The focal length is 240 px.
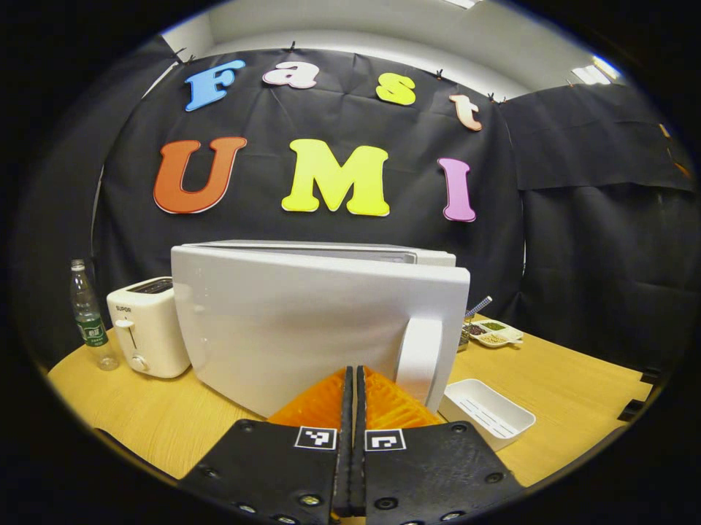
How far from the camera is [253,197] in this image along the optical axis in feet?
2.163

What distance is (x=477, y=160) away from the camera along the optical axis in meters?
0.872

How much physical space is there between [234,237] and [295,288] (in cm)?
59.3

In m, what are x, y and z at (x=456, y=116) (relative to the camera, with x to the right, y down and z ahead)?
(0.507, -0.829, 0.849)

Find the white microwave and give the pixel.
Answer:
(339,251)

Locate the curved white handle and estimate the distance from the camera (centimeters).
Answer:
(418, 355), 12.0 centimeters

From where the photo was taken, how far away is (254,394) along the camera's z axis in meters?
0.206

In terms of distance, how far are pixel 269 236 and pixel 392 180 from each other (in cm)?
48.1

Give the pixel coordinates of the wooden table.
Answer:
(558, 378)

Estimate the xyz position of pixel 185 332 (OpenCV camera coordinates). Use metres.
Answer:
(-0.219, 0.102, 0.237)

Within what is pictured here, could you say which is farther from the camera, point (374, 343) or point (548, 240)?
point (548, 240)

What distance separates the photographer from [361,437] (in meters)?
0.064

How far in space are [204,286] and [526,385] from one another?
53.5 cm

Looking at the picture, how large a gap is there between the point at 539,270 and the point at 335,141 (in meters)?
1.116

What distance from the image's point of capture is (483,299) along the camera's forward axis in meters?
0.912

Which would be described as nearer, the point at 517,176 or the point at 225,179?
the point at 225,179

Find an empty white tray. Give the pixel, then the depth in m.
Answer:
[485, 412], 0.211 m

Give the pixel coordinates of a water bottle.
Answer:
(87, 317)

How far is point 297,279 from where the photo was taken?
0.162 metres

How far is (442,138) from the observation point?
2.729 ft

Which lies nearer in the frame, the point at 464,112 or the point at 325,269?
the point at 325,269

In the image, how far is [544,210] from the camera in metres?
0.820

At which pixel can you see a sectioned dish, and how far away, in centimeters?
(495, 337), 48.3 centimeters
